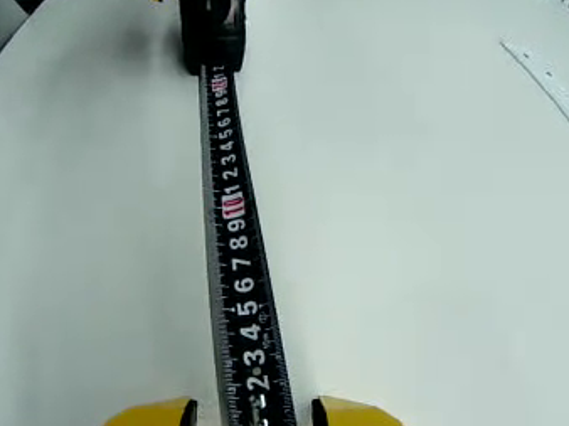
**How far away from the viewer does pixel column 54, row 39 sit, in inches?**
11.4 inches

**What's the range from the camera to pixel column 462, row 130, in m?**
0.228 metres

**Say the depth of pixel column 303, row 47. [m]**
0.269 metres

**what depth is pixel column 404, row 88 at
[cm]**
24.8 centimetres

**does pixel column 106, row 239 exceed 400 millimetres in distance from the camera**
no

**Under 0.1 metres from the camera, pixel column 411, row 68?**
no

